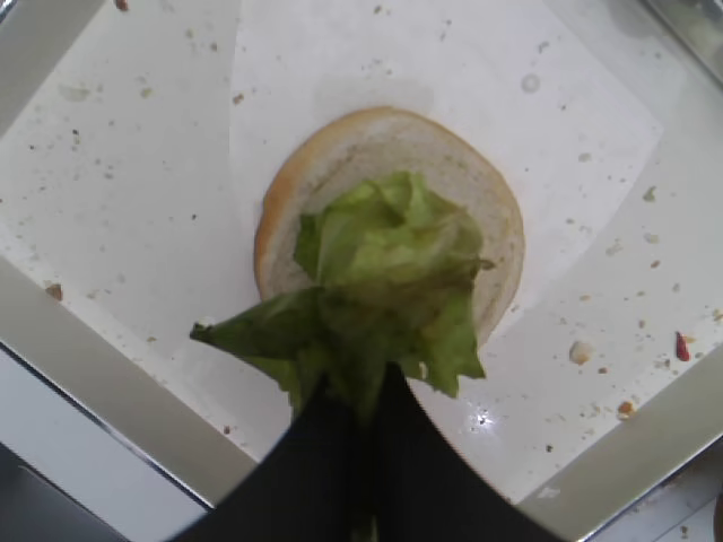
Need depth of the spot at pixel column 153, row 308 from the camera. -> 8.1 in.
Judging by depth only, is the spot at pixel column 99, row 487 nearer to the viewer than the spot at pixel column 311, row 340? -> Nope.
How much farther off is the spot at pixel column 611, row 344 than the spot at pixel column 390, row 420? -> 4.5 in.
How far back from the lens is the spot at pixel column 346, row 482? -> 3.5 in.
